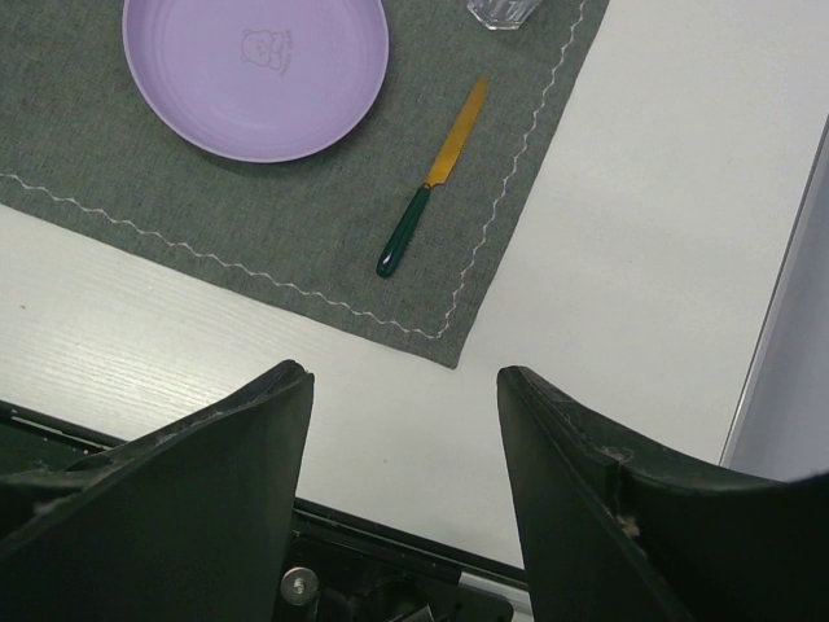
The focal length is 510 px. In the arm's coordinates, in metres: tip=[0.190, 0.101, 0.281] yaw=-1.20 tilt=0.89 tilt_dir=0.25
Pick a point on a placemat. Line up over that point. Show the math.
Placemat: at (292, 233)
Where the gripper would land: (358, 335)
Offset right in the picture ≈ -0.055 m
Offset up in the picture ≈ 0.082 m
Picture right, in the arm's axes = (cos(yaw), sin(yaw)) = (cos(-1.20), sin(-1.20)) = (0.362, -0.932)
Picture up, in the arm's axes = (-sin(yaw), cos(yaw)) = (0.932, 0.362)
Move = offset right × picture right + offset up × picture up = -0.055 × (0.362, -0.932) + 0.082 × (0.932, 0.362) = (0.057, 0.081) m
New position = tip + move = (0.190, 0.101) + (0.057, 0.081) = (0.247, 0.182) m
Length of the move = √(0.057² + 0.081²) = 0.099 m
Lined up before moving (within 0.02 m)? 0.099 ≥ 0.02, so no
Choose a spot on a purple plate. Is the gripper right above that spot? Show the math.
Purple plate: at (257, 80)
Where the gripper would land: (358, 335)
Offset right in the picture ≈ -0.084 m
Offset up in the picture ≈ 0.205 m
Picture right, in the arm's axes = (cos(yaw), sin(yaw)) = (cos(-1.20), sin(-1.20)) = (0.362, -0.932)
Picture up, in the arm's axes = (-sin(yaw), cos(yaw)) = (0.932, 0.362)
Move = offset right × picture right + offset up × picture up = -0.084 × (0.362, -0.932) + 0.205 × (0.932, 0.362) = (0.161, 0.152) m
New position = tip + move = (0.190, 0.101) + (0.161, 0.152) = (0.351, 0.253) m
Length of the move = √(0.161² + 0.152²) = 0.221 m
Lined up (within 0.02 m)? 0.221 ≥ 0.02, so no
